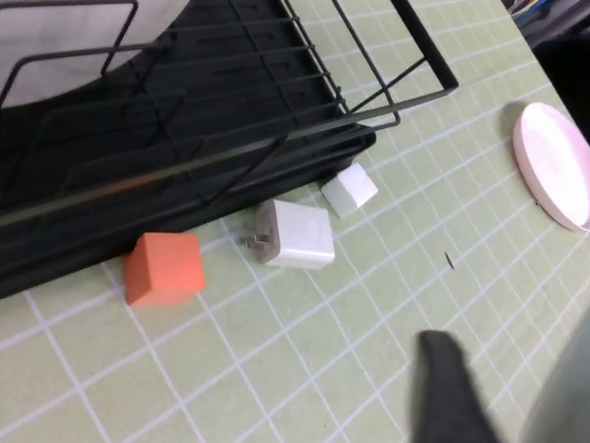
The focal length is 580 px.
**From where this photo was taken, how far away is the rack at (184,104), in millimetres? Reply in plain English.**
Close to 446 millimetres.

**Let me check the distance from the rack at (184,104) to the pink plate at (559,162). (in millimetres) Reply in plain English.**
Just about 582 millimetres.

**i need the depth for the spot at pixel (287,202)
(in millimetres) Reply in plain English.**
Maybe 453 millimetres.

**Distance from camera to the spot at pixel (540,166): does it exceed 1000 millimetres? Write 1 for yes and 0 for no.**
0

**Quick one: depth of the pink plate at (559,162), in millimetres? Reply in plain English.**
That's 812 millimetres.

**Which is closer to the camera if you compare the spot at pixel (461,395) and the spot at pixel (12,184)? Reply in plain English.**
That's the spot at pixel (461,395).

